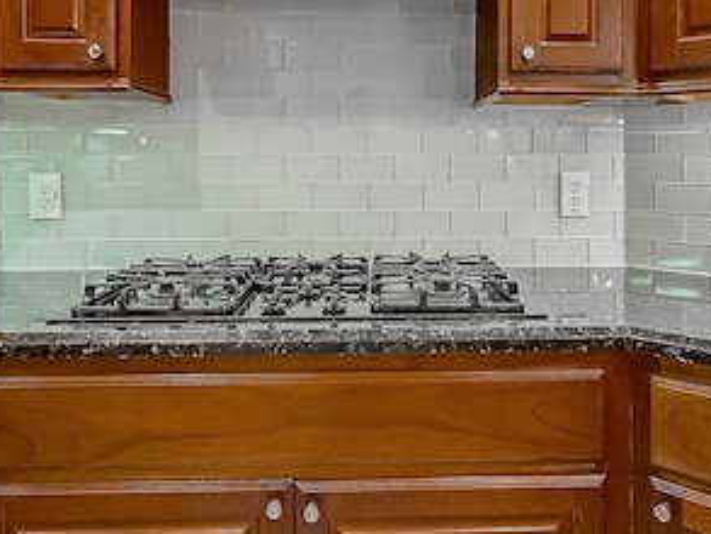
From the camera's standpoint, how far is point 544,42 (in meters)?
1.55

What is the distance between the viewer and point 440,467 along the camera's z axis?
1417 millimetres

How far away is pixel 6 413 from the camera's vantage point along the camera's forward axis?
4.55ft

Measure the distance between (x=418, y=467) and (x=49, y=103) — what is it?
1218 mm

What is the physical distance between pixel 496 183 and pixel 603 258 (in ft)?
1.06

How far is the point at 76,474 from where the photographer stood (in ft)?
4.61

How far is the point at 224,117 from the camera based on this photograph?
1954mm

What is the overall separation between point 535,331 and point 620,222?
2.47ft

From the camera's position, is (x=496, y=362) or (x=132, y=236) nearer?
(x=496, y=362)

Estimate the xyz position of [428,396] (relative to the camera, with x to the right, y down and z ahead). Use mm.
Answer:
(122, 211, 1392)

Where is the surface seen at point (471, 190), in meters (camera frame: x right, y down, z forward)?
(0.29, -0.19, 1.99)

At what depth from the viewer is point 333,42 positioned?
6.33 feet

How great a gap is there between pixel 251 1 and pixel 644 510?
1372 mm

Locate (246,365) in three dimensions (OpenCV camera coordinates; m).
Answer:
(-0.18, 0.16, 1.38)

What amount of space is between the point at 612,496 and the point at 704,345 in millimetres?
307

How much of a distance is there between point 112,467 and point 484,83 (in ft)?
3.51

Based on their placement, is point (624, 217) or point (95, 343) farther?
point (624, 217)

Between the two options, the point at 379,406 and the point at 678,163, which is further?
the point at 678,163

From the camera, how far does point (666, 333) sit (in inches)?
53.4

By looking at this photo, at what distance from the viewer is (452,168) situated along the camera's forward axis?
1.98 meters

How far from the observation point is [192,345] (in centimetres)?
136
